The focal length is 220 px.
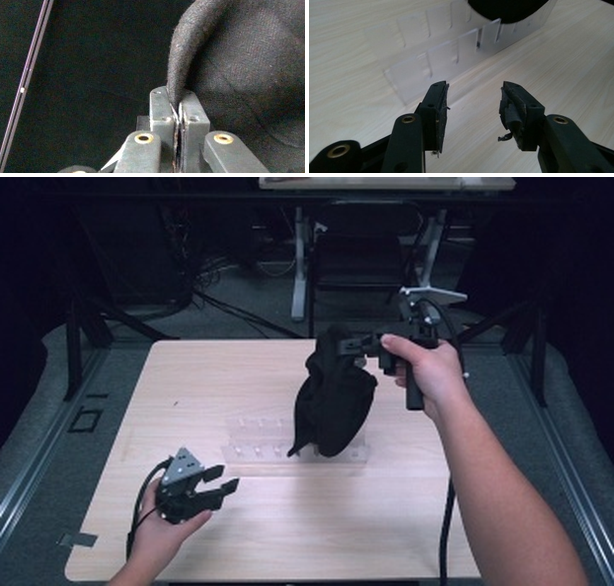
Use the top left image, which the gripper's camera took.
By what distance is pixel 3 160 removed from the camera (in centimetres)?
106.8

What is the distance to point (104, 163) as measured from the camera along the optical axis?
135.8cm

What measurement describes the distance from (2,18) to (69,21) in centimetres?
29.4

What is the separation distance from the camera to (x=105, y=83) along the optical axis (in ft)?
4.111

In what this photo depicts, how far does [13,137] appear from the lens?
41.81 inches

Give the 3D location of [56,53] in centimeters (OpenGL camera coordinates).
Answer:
(-49.9, 17.0, -112.0)

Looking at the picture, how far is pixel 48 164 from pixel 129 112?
1.826 ft

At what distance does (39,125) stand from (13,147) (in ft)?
0.563

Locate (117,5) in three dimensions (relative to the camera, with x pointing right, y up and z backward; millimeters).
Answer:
(-195, 445, -1185)

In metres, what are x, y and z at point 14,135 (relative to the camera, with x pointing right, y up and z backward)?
(-0.695, -0.249, -1.066)

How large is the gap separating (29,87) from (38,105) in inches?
4.14

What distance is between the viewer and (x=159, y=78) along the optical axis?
1.371 meters

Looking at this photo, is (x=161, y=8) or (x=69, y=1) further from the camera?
(x=161, y=8)

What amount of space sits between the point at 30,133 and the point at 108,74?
20.75 inches

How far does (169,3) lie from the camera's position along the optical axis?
1292mm

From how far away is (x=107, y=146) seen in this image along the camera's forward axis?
1.340m

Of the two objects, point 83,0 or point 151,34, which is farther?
point 151,34

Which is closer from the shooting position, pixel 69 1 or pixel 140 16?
pixel 69 1

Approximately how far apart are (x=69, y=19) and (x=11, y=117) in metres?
0.568

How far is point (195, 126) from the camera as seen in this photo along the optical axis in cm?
7.9

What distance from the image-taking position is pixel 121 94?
1300mm
